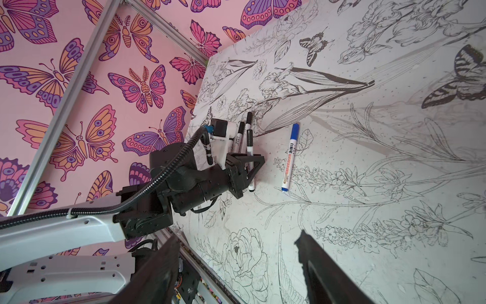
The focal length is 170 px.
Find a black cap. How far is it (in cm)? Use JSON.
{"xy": [248, 131], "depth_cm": 38.8}
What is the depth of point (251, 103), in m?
0.51
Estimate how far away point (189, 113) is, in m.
0.83
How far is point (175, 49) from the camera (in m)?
0.77
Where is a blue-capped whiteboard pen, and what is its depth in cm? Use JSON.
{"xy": [289, 164], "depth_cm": 34.9}
